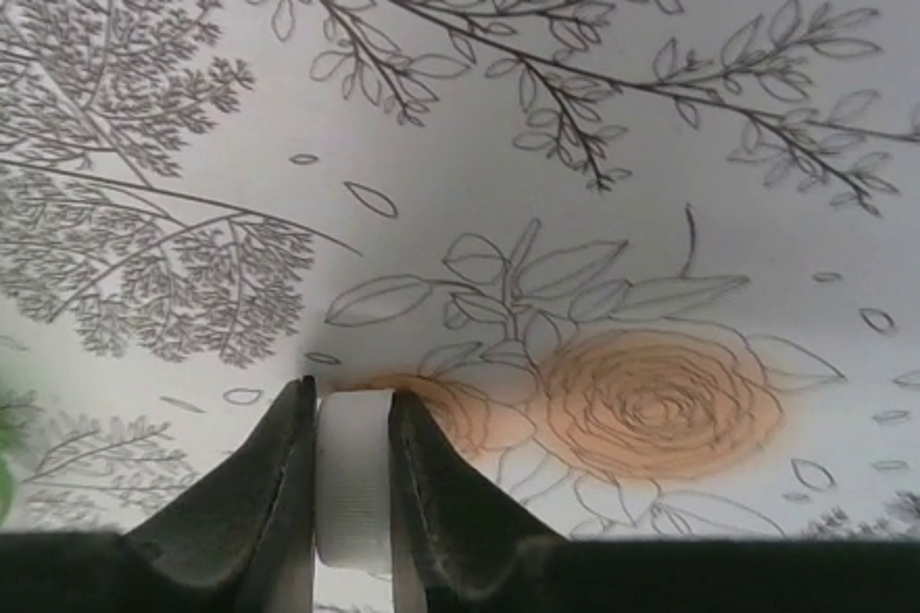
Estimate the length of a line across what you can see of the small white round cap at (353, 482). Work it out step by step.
Real size ≈ 3.1 cm
Opposite edges: (353, 393), (353, 568)
Apparent size = 568 − 393 = 175 px
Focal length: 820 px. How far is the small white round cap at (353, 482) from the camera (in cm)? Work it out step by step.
Depth = focal length × real size ÷ apparent size = 820 × 3.1 ÷ 175 = 14.5 cm
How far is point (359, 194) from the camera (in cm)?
11.8
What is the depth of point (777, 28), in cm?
9.0
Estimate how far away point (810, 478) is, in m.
0.14
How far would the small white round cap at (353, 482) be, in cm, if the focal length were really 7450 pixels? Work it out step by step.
Depth = focal length × real size ÷ apparent size = 7450 × 3.1 ÷ 175 = 132.0 cm
